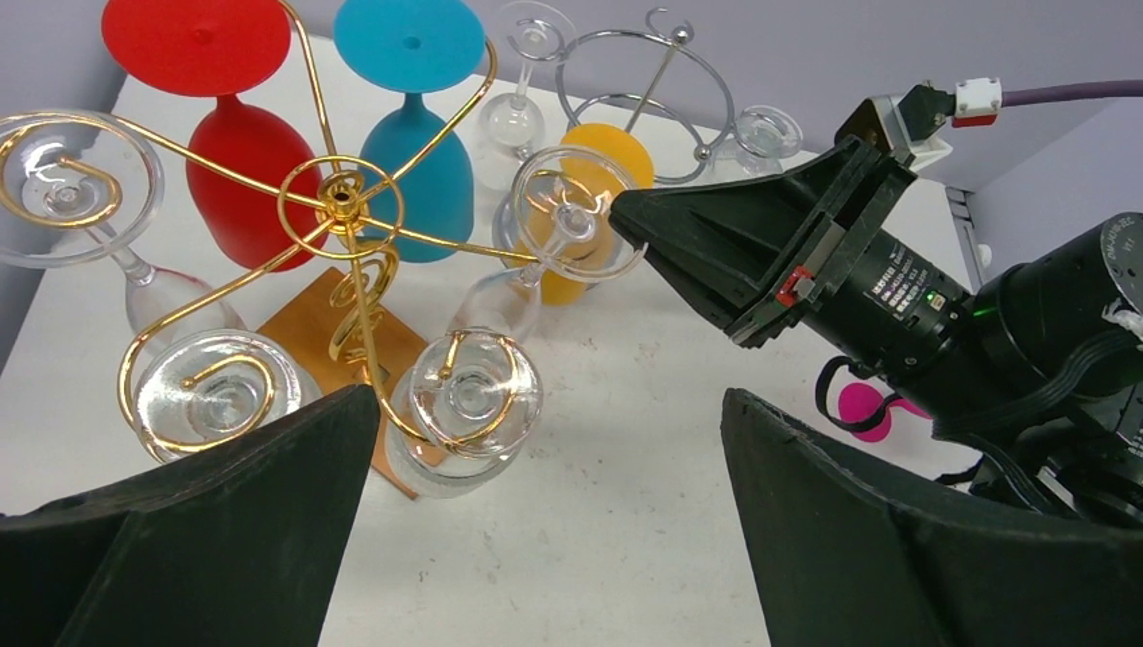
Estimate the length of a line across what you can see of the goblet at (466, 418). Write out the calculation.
True span ≈ 6.1 cm
Edges: (409, 371), (514, 458)
Apparent span = √((514 - 409)² + (458 - 371)²) = 136 px
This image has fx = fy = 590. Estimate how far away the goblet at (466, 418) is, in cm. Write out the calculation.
Depth = focal length · true span / apparent span = 590 · 6.1 / 136 = 26.5 cm
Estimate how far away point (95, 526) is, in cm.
6.1
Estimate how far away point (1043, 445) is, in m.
0.245
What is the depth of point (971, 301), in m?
0.257
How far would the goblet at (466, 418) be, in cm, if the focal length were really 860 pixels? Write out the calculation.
Depth = focal length · true span / apparent span = 860 · 6.1 / 136 = 38.6 cm
